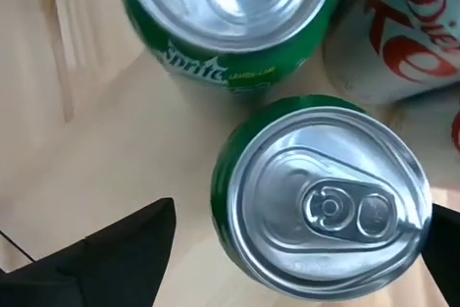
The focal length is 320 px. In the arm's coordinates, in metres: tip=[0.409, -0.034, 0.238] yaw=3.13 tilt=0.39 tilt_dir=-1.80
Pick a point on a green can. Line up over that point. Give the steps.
Green can: pixel (322, 211)
Spot straight below the gripper: (301, 210)
Error right in the image ≈ 0.002 m
Error up in the image ≈ 0.003 m
Image right, in the arm's axes = (cos(yaw), sin(yaw)) = (cos(3.13), sin(3.13)) = (-1.000, 0.012)
Image up, in the arm's axes = (-sin(yaw), cos(yaw)) = (-0.012, -1.000)
Move = error right · image right + error up · image up = 0.002 · (-1.000, 0.012) + 0.003 · (-0.012, -1.000) = (-0.002, -0.003) m
Goal = tip + move = (0.409, -0.034) + (-0.002, -0.003) = (0.407, -0.037) m
Distance to move = √((-0.002)² + (-0.003)²) = 0.004 m
Lined up before the move (within 0.02 m)? 0.004 < 0.02, so yes
